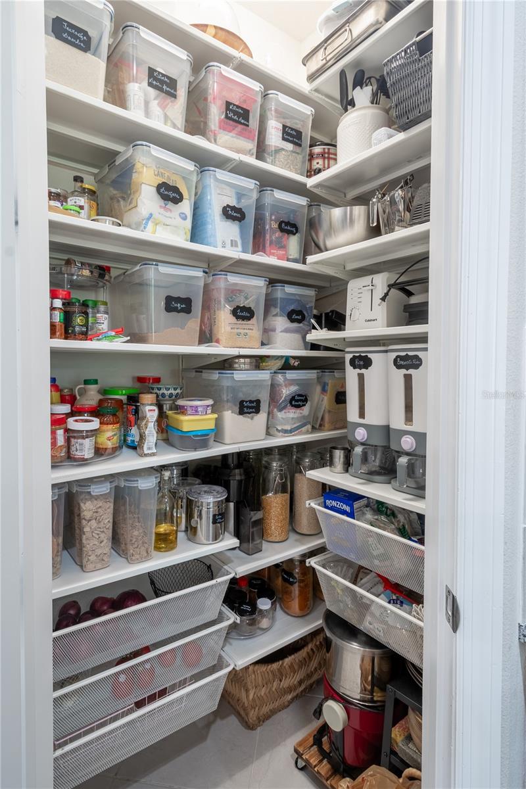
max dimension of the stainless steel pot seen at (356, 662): 0.30 m
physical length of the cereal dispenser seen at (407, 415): 0.36 m
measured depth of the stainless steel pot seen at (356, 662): 1.28 m
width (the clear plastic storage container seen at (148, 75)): 0.23 m
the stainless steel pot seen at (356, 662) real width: 0.18 m
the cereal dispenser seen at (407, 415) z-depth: 1.15 m
